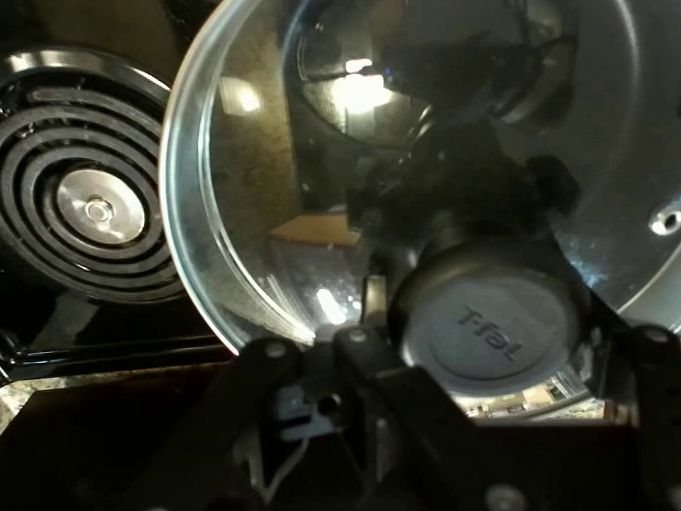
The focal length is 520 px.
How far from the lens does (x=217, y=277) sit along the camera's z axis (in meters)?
0.207

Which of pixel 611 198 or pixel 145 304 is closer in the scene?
pixel 611 198

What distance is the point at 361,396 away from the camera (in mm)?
103

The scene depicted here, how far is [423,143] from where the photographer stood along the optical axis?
191 mm

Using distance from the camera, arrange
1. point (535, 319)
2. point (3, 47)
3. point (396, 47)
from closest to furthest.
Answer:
point (535, 319)
point (396, 47)
point (3, 47)

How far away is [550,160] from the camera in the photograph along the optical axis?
18.9cm

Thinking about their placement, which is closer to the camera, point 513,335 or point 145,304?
point 513,335

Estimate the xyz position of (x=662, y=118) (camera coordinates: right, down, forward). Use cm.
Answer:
(11.5, -4.9, 17.9)

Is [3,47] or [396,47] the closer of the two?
[396,47]

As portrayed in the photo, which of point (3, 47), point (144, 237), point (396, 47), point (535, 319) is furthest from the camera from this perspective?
point (144, 237)

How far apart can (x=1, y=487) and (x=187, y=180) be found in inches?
14.96

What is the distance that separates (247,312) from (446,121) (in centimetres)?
10.7

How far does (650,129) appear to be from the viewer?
7.14 inches

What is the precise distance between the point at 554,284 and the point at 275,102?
4.58 inches

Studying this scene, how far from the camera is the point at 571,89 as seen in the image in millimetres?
179

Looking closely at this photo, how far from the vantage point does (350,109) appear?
19.1cm

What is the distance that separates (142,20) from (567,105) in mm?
224

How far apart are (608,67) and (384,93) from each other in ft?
0.258

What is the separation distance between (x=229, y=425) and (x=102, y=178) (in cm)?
27.7

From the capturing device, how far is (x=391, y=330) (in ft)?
0.495

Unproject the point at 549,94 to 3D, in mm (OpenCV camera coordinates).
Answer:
(75, -58, 181)

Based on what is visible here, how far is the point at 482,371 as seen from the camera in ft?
0.485

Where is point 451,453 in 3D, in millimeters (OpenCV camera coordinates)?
(17, 30, 78)
